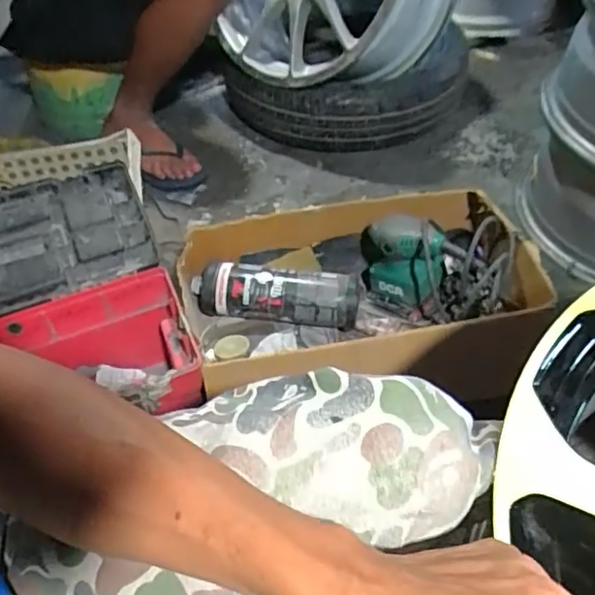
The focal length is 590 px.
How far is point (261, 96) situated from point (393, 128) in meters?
0.303

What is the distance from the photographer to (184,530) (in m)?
0.282

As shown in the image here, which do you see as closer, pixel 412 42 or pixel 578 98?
pixel 578 98

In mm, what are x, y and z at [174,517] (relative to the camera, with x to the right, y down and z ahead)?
(-59, 106, 283)

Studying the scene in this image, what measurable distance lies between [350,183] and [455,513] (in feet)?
3.138

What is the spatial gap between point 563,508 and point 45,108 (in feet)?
4.706

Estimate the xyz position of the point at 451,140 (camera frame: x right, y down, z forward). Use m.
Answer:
(0.339, -0.346, 1.300)

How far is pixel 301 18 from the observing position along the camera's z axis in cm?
115.1

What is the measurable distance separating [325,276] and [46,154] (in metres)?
0.608

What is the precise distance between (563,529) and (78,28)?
120.1 centimetres

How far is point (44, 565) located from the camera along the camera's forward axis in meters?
0.337

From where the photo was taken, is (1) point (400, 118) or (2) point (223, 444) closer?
(2) point (223, 444)

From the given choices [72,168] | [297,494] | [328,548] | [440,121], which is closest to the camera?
[328,548]

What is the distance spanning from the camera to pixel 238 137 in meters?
1.360

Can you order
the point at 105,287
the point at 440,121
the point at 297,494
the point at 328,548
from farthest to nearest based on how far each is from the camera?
the point at 440,121, the point at 105,287, the point at 297,494, the point at 328,548

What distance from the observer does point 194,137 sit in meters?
1.386

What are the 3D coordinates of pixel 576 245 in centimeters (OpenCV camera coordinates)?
(47.6, -8.9, 100.7)

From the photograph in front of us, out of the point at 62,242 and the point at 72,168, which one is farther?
the point at 72,168

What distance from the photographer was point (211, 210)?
115.7 centimetres

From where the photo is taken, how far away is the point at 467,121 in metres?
1.336

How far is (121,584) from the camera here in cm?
32.7

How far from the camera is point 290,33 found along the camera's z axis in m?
1.231

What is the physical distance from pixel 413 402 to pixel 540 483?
8.4 cm
